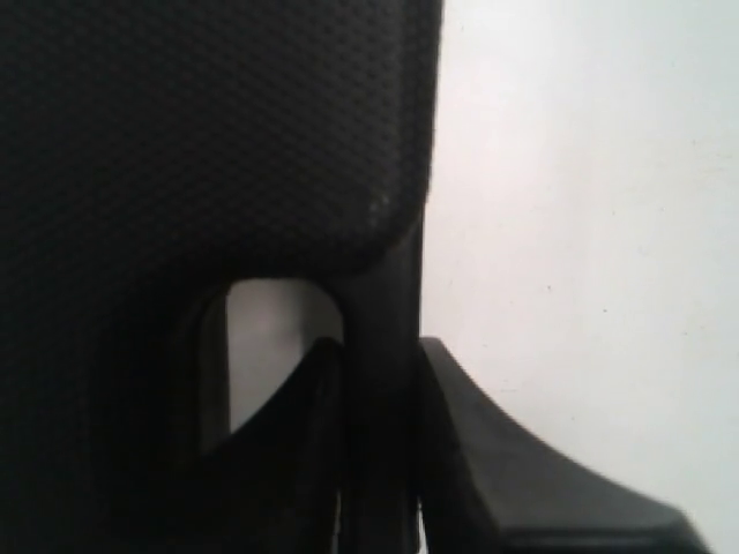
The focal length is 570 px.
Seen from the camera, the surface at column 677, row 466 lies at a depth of 0.17 m.
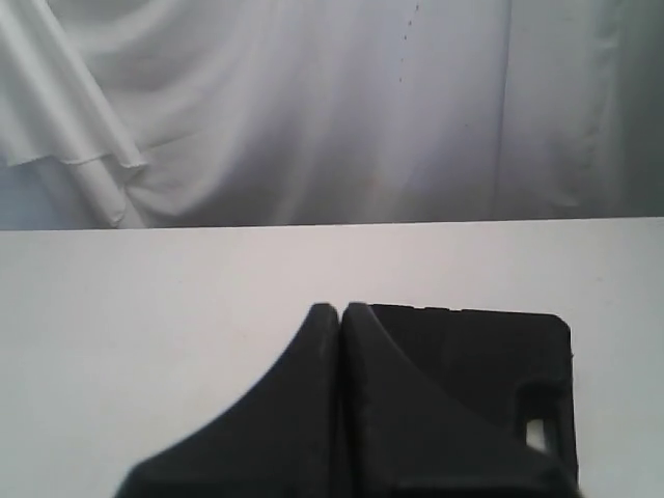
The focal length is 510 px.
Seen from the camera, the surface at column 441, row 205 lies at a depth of 0.90 m.
